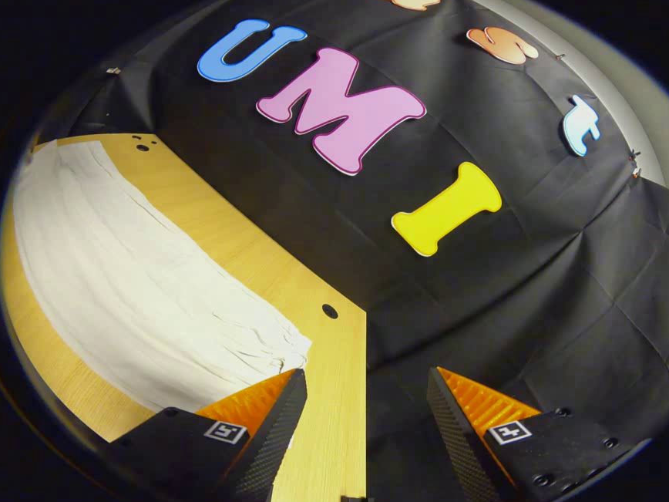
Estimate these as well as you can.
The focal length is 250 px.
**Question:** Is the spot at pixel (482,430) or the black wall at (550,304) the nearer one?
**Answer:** spot at pixel (482,430)

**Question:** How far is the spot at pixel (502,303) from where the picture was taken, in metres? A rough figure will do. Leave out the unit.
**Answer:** 0.65

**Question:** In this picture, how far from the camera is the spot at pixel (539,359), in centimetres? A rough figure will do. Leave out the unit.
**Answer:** 45

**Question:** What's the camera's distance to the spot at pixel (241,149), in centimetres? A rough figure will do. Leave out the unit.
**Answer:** 59

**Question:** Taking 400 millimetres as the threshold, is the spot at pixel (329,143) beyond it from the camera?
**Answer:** Yes

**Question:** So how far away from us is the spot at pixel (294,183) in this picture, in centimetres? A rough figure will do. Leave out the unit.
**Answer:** 62

